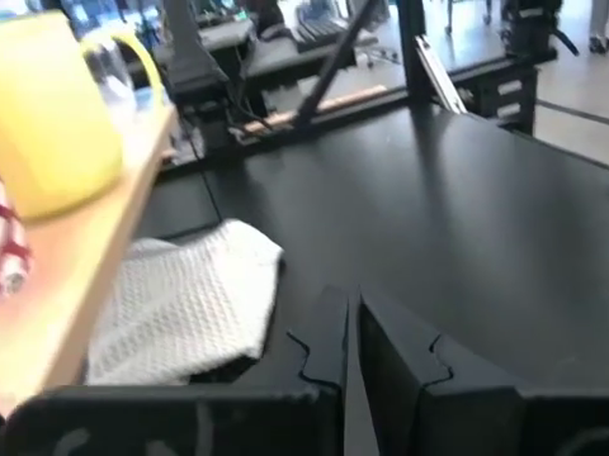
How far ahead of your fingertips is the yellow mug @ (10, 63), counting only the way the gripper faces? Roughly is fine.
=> 10 centimeters forward.
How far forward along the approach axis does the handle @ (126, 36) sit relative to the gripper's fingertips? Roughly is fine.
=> Around 16 centimeters to go.
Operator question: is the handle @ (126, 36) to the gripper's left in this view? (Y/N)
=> Y
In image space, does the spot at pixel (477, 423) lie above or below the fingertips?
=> The spot at pixel (477, 423) appears below the fingertips in the picture.
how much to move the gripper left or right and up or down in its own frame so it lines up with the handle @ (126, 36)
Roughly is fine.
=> The gripper should go 12 centimeters left and 8 centimeters up.
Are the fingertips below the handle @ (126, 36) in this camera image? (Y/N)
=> Y.
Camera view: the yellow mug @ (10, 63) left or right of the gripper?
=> Confirmed: left.
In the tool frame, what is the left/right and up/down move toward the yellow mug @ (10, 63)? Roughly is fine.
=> It's 14 centimeters left and 6 centimeters up.
